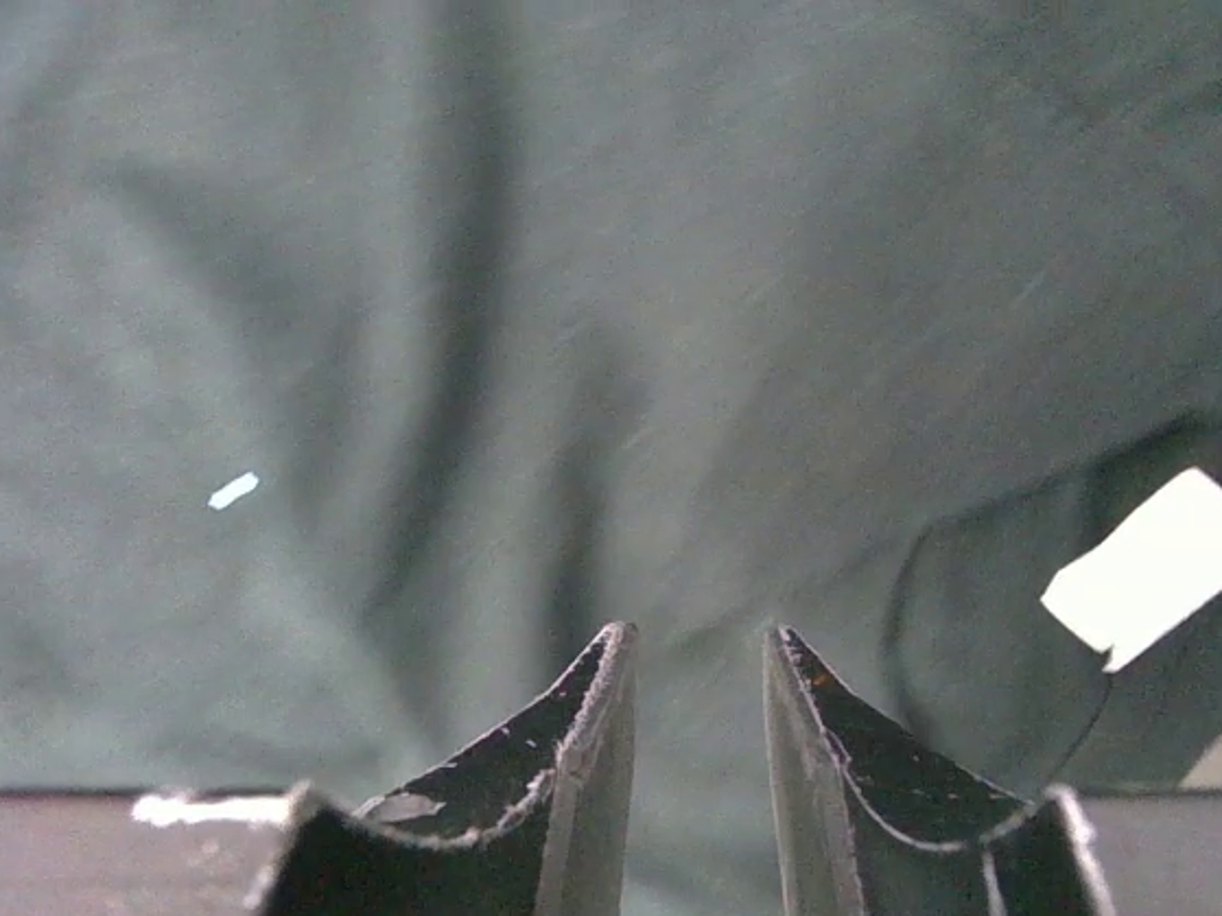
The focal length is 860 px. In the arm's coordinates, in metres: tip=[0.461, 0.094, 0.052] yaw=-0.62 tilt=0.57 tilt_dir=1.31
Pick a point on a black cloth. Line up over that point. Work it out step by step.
Black cloth: at (702, 322)
Spot straight below the gripper: (737, 570)
Gap right in the picture ≈ -0.006 m
Gap up in the picture ≈ 0.052 m
Picture right, in the arm's axes = (cos(yaw), sin(yaw)) = (cos(-0.62), sin(-0.62)) = (0.814, -0.581)
Picture up, in the arm's axes = (-sin(yaw), cos(yaw)) = (0.581, 0.814)
Move = gap right × picture right + gap up × picture up = -0.006 × (0.814, -0.581) + 0.052 × (0.581, 0.814) = (0.025, 0.046) m
New position = tip + move = (0.461, 0.094) + (0.025, 0.046) = (0.486, 0.140) m
Length of the move = √(0.025² + 0.046²) = 0.052 m
Lined up to begin with (within 0.02 m)? 0.052 ≥ 0.02, so no
